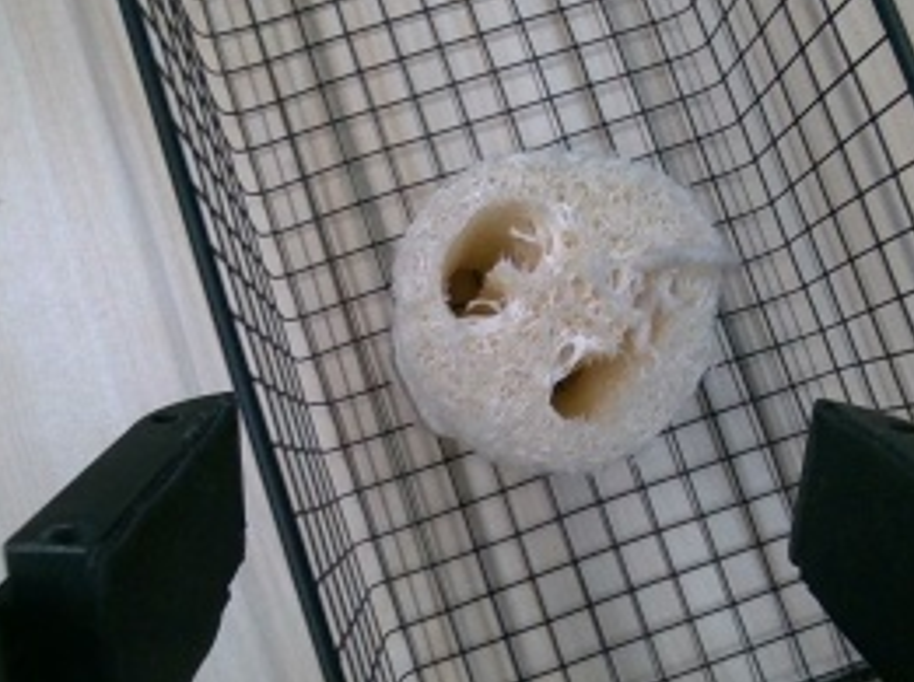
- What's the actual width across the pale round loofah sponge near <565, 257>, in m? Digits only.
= 0.060
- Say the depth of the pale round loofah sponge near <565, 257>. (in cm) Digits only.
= 14.2
